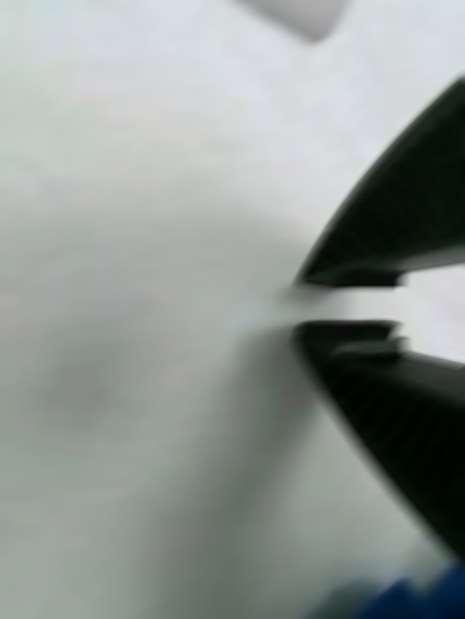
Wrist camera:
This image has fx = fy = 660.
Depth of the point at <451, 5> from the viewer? 0.145 metres
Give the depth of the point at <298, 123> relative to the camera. 0.133 metres
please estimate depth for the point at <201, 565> 0.121 metres
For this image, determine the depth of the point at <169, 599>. 0.119 metres
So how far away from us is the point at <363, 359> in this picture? 0.114 metres
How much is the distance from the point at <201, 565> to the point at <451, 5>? 0.128 metres
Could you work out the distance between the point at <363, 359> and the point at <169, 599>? 0.055 metres
